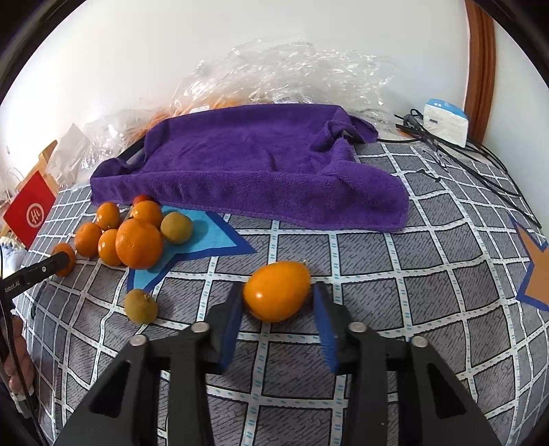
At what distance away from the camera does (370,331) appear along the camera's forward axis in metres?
0.07

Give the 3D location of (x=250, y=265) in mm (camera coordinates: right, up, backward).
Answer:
(-19, -22, -142)

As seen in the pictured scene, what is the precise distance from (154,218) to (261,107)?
0.23 meters

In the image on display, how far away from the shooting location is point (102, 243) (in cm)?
13.9

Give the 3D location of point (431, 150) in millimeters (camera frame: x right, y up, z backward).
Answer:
(217, 119, -226)

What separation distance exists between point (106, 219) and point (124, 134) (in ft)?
0.87

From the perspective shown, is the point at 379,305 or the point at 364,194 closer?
the point at 379,305

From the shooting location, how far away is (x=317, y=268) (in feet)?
0.44

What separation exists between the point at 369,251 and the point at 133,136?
43.7 cm

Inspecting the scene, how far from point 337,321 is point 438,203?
15.5 cm

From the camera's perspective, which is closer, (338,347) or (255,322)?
(338,347)

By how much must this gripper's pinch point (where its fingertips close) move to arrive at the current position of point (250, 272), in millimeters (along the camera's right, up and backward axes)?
(-20, 11, -9)

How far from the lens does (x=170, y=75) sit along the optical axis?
1.187 feet

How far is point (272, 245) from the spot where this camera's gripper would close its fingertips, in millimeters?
35

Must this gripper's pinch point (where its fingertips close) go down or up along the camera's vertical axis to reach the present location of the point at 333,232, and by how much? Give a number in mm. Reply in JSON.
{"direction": "up", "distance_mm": 38}

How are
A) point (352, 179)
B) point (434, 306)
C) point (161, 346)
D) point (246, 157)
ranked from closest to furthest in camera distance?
point (161, 346) → point (434, 306) → point (352, 179) → point (246, 157)

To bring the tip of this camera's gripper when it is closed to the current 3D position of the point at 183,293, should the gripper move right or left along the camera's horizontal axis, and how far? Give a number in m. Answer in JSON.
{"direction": "left", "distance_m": 0.066}

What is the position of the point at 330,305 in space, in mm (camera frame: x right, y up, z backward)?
(24, -33, -90)

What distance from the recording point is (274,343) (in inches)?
4.07

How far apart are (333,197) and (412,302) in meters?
0.09

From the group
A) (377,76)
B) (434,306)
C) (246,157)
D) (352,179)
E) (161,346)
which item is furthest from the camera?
(377,76)

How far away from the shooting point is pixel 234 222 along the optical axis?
0.17 metres

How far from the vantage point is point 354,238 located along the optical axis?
0.14 meters

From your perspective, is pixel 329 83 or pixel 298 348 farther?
pixel 329 83

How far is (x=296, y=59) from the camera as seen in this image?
304mm

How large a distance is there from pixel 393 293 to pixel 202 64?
0.47 meters

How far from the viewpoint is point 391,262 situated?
0.13 m
